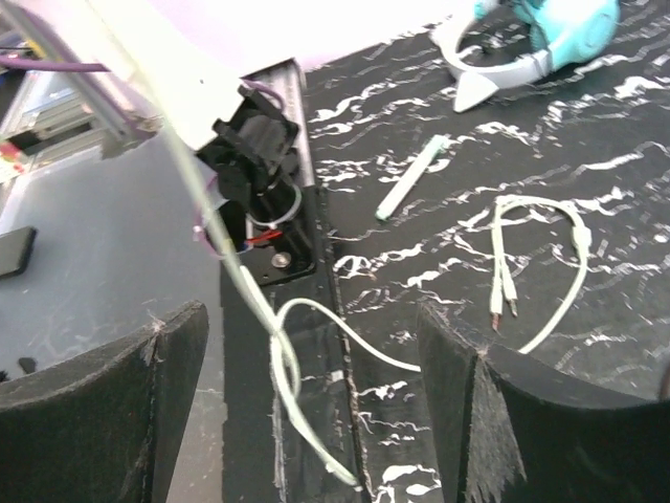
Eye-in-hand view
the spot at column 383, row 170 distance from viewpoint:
20.7 in
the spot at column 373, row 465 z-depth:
13.8 in
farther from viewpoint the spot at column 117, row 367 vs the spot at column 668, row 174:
The spot at column 668, row 174
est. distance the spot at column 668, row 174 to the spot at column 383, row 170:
10.8 in
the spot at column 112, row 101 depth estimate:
28.0 in
